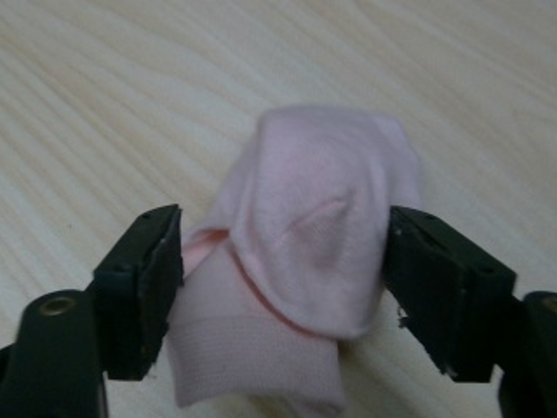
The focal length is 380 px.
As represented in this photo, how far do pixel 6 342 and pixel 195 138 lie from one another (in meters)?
0.095

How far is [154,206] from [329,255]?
0.238 feet

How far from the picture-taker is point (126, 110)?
0.144 m

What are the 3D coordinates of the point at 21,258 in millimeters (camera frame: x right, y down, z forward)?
(-91, 18, 127)

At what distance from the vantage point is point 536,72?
0.493ft

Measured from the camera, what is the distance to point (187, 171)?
0.137 metres

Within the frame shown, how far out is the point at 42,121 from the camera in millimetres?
142

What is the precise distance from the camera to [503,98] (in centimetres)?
14.7

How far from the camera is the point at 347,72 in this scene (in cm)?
15.0

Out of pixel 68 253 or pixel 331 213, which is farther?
pixel 68 253

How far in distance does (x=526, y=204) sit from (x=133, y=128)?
0.471 ft

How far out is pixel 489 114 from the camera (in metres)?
0.145

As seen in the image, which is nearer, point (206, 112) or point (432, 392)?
point (432, 392)

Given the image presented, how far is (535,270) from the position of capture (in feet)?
0.422

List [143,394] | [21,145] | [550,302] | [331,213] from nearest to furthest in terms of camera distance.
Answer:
[550,302], [331,213], [143,394], [21,145]

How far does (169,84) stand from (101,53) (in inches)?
1.34

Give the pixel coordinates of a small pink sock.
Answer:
(317, 209)

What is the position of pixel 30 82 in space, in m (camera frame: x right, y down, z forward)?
(-0.102, -0.052, 0.147)
